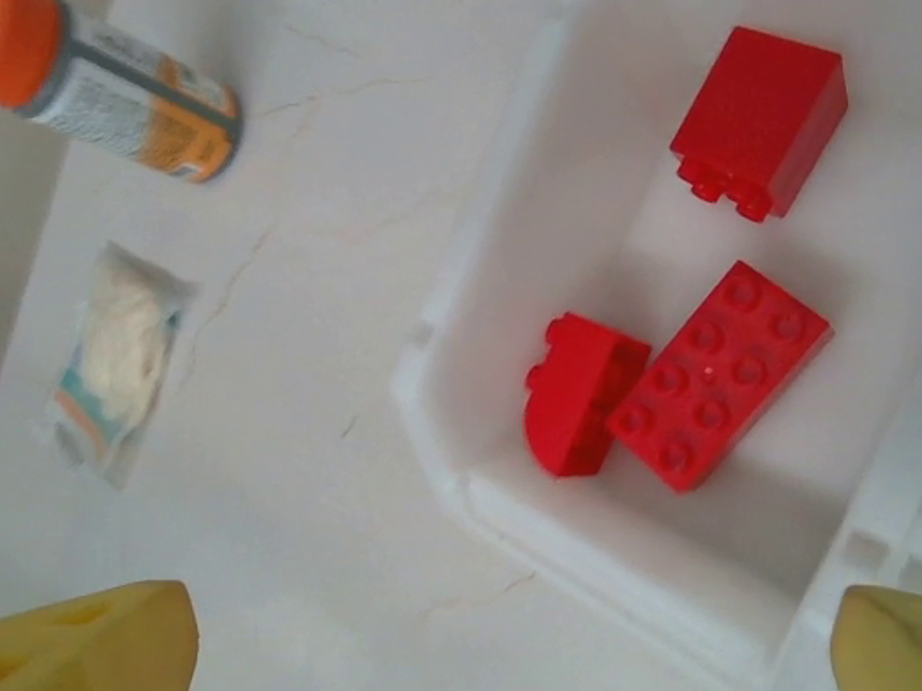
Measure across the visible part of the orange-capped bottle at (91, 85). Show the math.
Real span: about 5.0 cm
Opposite edges: (67, 134), (119, 30)
Apparent span = sqrt((119 - 67)^2 + (134 - 30)^2) = 116 px
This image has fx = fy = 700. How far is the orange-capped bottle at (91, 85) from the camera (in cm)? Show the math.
Distance from the camera = focal length * real span / apparent span = 700 * 5.0 / 116 = 30.2 cm
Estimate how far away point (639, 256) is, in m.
0.234
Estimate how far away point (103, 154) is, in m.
0.415
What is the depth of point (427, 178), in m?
0.287
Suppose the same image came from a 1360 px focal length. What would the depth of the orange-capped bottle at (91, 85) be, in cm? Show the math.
Distance from the camera = focal length * real span / apparent span = 1360 * 5.0 / 116 = 58.6 cm
